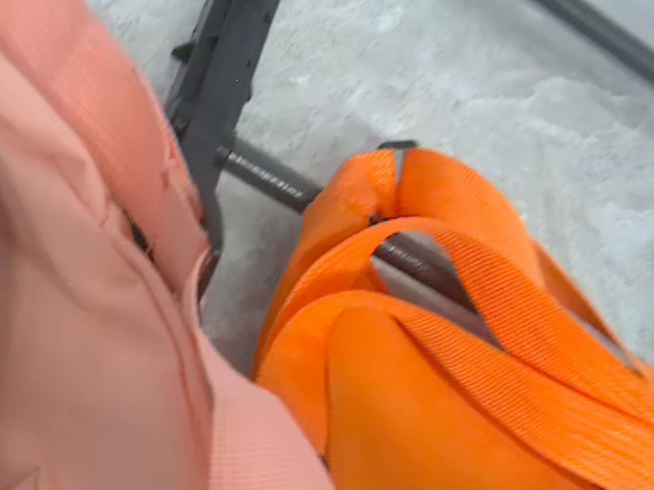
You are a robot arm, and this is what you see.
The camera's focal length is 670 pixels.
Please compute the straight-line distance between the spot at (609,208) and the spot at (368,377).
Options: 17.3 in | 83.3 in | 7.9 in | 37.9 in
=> 7.9 in
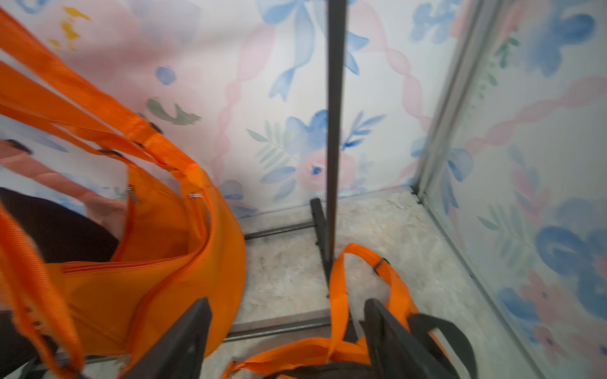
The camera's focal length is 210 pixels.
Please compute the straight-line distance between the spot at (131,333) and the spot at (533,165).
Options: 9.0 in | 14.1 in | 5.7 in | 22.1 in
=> 22.1 in
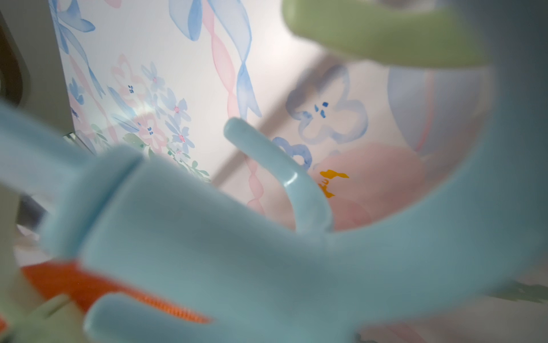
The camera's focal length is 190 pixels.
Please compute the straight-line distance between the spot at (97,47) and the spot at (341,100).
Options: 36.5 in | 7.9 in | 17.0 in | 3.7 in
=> 17.0 in
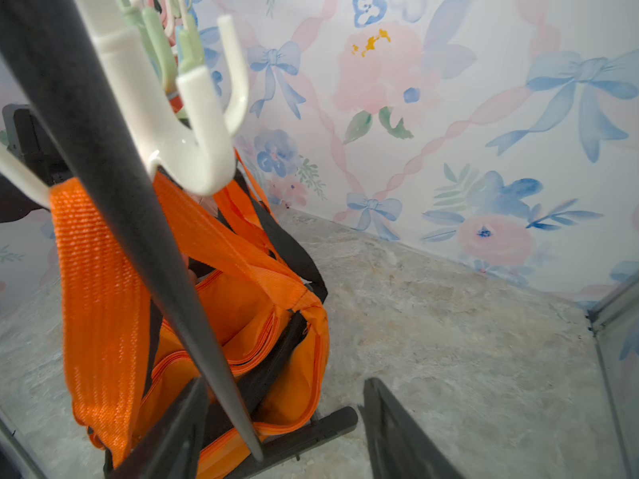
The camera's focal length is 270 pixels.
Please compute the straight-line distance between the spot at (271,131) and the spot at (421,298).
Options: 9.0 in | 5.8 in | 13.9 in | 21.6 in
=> 21.6 in
